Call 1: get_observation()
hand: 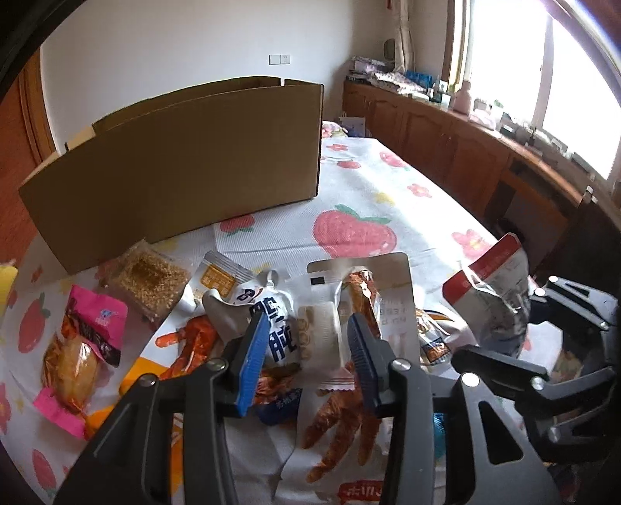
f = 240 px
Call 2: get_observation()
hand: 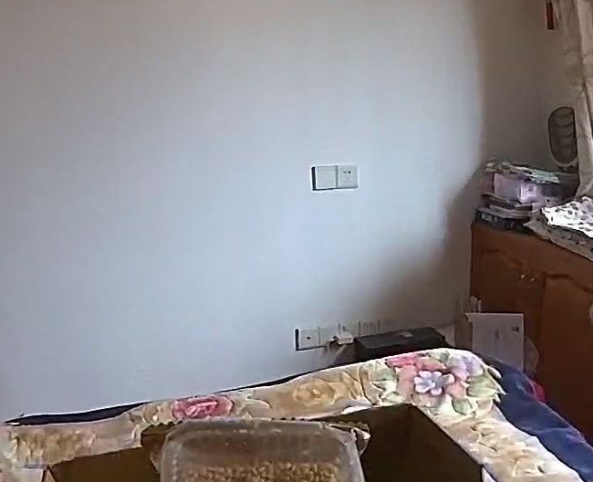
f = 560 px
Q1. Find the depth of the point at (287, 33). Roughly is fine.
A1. Depth: 1854 mm.

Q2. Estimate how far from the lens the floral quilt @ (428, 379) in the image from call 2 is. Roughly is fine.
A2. 1247 mm from the camera.

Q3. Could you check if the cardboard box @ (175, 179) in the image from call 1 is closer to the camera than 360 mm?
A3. yep

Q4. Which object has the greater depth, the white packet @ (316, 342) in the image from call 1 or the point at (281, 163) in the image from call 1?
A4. The point at (281, 163) in the image from call 1 is deeper.

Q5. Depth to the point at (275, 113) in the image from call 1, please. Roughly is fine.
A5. Estimated at 169 mm.

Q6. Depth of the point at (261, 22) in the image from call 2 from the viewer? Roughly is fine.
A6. 1819 mm, roughly.

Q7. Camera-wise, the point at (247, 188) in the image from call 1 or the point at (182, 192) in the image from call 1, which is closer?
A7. The point at (182, 192) in the image from call 1 is nearer the lens.

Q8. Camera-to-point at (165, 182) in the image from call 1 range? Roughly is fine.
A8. Around 168 mm.

